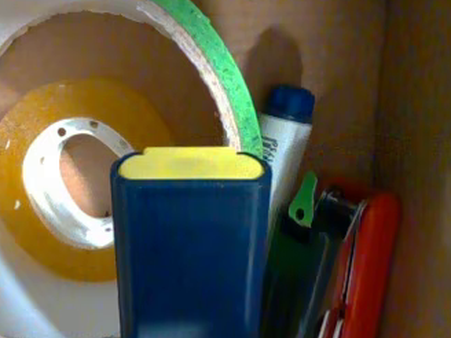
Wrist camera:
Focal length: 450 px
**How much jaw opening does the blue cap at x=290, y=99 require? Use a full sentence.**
For the blue cap at x=290, y=99, the width is 0.012 metres.

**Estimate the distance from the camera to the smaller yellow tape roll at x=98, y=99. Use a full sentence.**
The smaller yellow tape roll at x=98, y=99 lies at roughly 0.123 metres from the camera.

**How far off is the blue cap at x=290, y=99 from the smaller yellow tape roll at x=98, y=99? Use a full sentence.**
The 3D distance between the smaller yellow tape roll at x=98, y=99 and the blue cap at x=290, y=99 comes to 0.052 metres.

